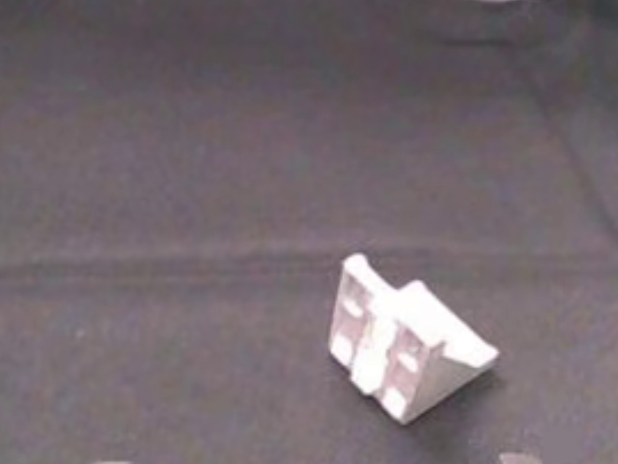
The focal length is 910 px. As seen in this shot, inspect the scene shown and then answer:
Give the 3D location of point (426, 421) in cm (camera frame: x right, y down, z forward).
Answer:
(3.4, 5.5, 27.0)

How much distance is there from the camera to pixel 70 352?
0.885 feet

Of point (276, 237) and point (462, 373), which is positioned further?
point (276, 237)

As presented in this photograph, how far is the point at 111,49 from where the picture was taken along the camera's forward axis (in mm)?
371

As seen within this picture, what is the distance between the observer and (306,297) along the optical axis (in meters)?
0.30

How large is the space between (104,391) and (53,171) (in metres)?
0.10

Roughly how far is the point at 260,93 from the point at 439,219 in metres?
0.09

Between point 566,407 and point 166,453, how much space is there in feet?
0.39

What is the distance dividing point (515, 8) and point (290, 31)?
113 mm

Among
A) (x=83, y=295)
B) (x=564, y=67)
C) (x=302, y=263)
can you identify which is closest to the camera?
(x=83, y=295)

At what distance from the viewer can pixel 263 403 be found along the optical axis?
10.50 inches

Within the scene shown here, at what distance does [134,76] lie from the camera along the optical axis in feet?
1.18

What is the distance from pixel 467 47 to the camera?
1.318 ft

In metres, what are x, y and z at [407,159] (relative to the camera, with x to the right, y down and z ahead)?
(0.037, -0.028, 0.346)

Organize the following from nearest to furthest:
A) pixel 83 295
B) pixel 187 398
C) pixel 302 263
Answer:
pixel 187 398 < pixel 83 295 < pixel 302 263

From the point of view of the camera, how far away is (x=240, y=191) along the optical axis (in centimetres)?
32.4

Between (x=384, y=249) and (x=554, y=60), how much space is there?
14.6cm

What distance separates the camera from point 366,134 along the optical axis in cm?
35.4

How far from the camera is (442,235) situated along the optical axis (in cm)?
32.2

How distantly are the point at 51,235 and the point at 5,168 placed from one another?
0.122 feet

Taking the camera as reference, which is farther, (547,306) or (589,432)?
(547,306)

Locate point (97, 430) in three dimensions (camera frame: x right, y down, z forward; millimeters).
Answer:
(-59, 55, 253)

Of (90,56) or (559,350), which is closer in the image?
(559,350)
